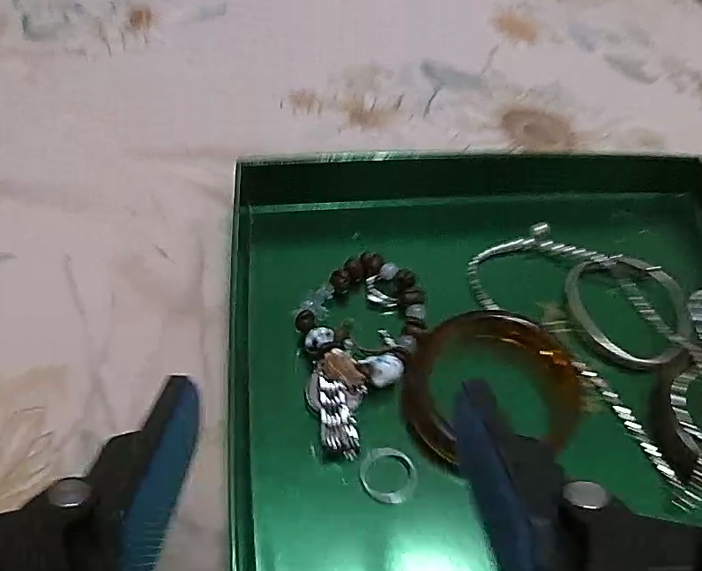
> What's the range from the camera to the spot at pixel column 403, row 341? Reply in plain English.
Roughly 230 millimetres.
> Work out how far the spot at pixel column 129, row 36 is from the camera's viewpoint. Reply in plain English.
It's about 404 millimetres away.
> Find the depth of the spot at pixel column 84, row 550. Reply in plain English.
Approximately 65 millimetres.
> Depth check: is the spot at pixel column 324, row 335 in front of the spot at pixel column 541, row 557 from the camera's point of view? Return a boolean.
False
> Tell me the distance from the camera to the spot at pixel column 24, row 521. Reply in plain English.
Roughly 68 millimetres from the viewpoint.
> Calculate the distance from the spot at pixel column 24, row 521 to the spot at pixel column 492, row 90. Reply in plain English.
I get 391 millimetres.
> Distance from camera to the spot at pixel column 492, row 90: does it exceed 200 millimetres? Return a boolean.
True
